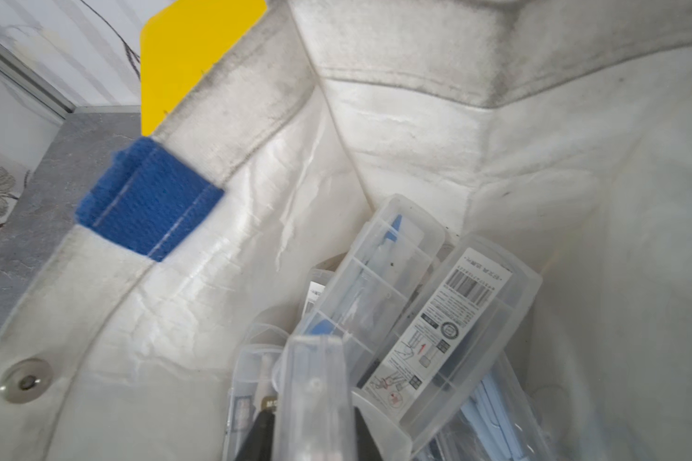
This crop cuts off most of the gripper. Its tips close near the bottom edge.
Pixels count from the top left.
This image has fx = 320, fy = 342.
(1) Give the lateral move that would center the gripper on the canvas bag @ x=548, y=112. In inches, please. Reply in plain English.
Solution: The arm's lateral step to align the jaws with the canvas bag is 2.9 inches to the right.
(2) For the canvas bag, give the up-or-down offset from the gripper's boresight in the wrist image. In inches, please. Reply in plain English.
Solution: In the gripper frame, the vertical correction needed to align with the canvas bag is 3.2 inches up.
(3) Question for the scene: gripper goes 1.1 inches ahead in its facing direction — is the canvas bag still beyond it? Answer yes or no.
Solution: Yes
